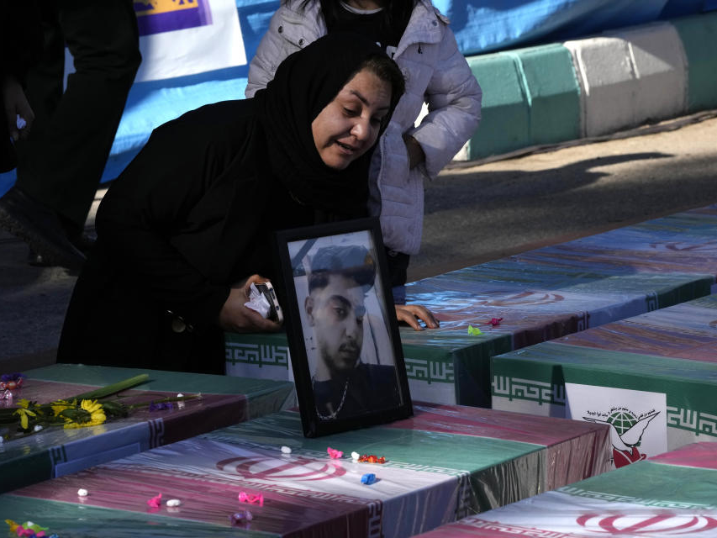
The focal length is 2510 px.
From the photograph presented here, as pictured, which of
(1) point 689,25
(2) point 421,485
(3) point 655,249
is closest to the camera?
(2) point 421,485

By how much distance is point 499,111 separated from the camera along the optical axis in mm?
16465

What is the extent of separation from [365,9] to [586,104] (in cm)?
1068

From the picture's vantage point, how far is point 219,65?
14.7 m

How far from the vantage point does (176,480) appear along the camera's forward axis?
11.9 feet

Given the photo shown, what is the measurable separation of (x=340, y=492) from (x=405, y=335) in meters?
1.86

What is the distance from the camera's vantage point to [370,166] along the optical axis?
21.2 feet

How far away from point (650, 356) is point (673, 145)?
12.7 meters

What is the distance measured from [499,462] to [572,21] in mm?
14279

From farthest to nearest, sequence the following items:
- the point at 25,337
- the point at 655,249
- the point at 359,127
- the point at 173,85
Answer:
1. the point at 173,85
2. the point at 25,337
3. the point at 655,249
4. the point at 359,127

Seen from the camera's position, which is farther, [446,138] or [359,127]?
[446,138]

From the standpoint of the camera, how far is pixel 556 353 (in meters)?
4.82

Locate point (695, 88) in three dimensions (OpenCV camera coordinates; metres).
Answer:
(2.57, -1.38, 19.10)

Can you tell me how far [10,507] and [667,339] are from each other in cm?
186

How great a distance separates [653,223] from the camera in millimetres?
7593

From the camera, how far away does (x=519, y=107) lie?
1673 cm

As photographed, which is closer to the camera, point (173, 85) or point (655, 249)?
point (655, 249)

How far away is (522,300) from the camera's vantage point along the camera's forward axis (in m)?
5.84

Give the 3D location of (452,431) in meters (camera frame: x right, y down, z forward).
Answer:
(0.15, 0.26, 4.04)

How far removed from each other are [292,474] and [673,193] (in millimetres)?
10421

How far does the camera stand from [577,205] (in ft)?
44.6

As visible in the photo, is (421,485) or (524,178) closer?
(421,485)

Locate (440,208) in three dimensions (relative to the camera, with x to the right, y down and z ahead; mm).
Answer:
(454, -331, 13805)
